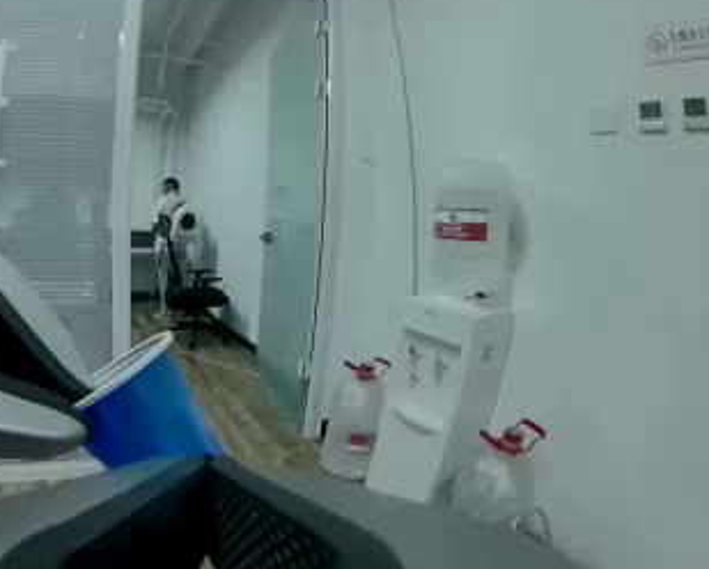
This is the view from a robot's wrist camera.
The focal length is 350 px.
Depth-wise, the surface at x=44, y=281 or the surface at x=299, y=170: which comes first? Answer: The surface at x=44, y=281, by the look of it.
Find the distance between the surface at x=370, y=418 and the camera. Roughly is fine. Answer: 1.4m, roughly.
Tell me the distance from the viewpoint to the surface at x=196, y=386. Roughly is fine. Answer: About 2.1m.
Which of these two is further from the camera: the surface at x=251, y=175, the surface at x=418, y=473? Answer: That's the surface at x=251, y=175.
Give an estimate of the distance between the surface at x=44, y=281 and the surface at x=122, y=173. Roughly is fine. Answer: I get 0.5m.
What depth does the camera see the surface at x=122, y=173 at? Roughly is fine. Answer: 1.0m, roughly.
